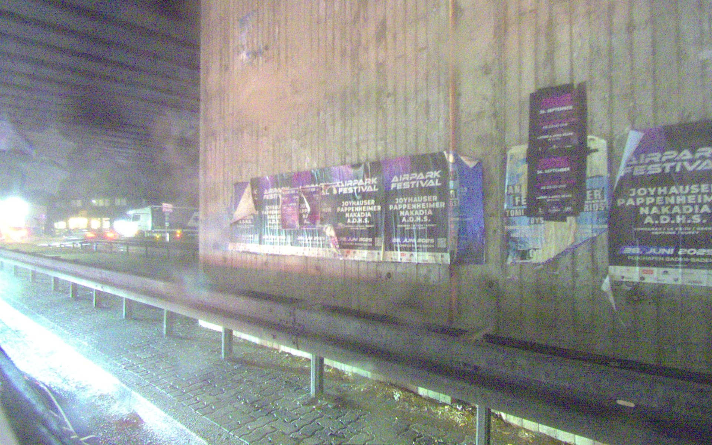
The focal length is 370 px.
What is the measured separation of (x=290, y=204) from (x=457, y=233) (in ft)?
6.14

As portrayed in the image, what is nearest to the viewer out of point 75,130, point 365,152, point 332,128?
point 365,152

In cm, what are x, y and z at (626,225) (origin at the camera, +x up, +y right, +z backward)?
(-2, 156, -210)

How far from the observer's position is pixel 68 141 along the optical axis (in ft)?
51.0

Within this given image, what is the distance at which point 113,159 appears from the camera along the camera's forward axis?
19284mm

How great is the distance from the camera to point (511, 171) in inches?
98.9

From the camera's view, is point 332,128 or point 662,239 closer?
point 662,239

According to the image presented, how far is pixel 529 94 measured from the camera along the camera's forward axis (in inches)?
95.9

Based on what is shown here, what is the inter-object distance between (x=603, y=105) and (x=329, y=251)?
7.72ft

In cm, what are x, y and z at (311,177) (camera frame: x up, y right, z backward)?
(42, -39, -369)

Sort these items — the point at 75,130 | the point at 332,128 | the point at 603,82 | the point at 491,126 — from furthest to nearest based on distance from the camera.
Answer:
the point at 75,130, the point at 332,128, the point at 491,126, the point at 603,82

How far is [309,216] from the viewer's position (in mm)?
3697

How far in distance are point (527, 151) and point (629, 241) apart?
0.77 m

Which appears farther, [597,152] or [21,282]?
[21,282]

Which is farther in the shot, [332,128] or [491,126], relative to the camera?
[332,128]

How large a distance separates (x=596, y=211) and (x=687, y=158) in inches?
18.9

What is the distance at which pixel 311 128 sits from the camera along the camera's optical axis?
3702 mm

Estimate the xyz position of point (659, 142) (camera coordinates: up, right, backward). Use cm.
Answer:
(42, 168, -201)

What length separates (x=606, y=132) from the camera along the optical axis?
7.06ft

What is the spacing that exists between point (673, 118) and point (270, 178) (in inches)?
132

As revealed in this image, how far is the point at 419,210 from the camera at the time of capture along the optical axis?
2.92m

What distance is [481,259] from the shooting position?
8.60 ft

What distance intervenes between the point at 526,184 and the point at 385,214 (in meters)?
1.13
